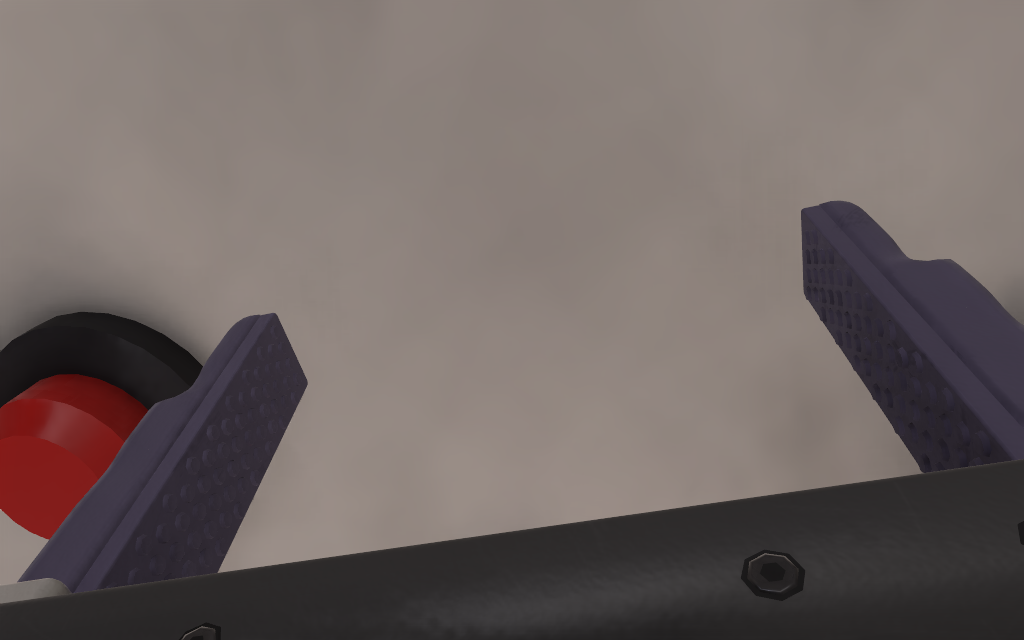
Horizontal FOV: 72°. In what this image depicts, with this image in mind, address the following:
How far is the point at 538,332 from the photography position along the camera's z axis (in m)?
0.20

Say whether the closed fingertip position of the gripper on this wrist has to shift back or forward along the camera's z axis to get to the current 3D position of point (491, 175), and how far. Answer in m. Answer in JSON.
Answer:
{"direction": "forward", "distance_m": 0.030}

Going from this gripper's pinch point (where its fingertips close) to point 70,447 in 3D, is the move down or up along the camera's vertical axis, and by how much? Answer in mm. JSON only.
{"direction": "down", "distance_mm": 39}

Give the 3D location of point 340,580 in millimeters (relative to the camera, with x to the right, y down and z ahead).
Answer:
(-16, 24, 66)

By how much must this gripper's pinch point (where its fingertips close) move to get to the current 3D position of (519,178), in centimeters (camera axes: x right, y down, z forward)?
(-0.3, -3.3, 3.0)

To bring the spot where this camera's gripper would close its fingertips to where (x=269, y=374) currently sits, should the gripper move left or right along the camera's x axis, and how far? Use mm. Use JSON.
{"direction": "left", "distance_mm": 55}

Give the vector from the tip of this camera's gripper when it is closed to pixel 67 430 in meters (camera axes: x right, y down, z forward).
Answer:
(-0.127, 0.034, 0.043)

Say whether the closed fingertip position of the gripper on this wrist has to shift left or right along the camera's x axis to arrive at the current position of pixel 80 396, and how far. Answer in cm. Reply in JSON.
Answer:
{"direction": "left", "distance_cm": 12.8}

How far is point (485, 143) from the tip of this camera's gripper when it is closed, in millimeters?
50

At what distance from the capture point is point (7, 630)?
0.07 metres

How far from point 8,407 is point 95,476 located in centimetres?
3.2

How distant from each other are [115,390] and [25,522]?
4.7 cm

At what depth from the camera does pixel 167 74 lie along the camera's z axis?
183 mm

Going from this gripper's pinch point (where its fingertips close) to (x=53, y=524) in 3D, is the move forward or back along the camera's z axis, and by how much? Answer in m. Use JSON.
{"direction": "forward", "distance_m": 0.055}

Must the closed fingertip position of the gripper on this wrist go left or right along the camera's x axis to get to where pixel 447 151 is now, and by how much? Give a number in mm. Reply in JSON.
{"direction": "left", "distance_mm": 21}

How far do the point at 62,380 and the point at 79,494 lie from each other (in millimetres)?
34

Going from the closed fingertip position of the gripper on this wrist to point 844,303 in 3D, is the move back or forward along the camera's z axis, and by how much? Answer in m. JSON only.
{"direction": "back", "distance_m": 0.031}

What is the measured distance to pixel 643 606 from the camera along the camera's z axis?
2.23 inches

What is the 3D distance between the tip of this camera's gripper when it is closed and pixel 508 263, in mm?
42

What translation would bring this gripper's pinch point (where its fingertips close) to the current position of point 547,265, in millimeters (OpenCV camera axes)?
(5, -11, 39)
